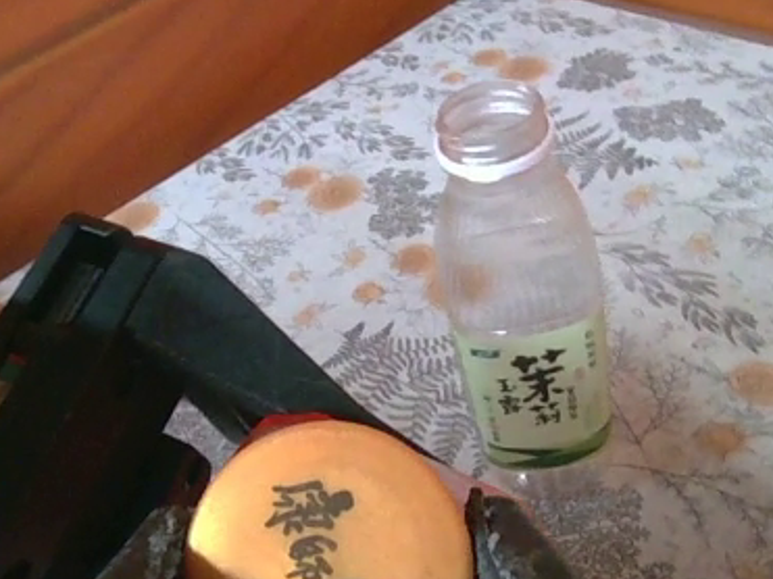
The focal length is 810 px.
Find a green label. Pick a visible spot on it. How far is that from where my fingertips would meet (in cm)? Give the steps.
Where the fingertips would meet: at (326, 543), depth ≈ 9.6 cm
Green label: at (540, 390), depth ≈ 32.3 cm
Forward = object depth - fingertip depth = 32.3 - 9.6 = 22.7 cm
Right of the fingertips ≈ 9.0 cm
Down from the fingertips ≈ 1.5 cm
Distance = sqrt(forward^2 + right^2 + down^2) = sqrt(22.7^2 + 9.0^2 + 1.5^2) = 24.5 cm
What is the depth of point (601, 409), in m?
0.338
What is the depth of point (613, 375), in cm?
42.1
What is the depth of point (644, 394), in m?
0.407
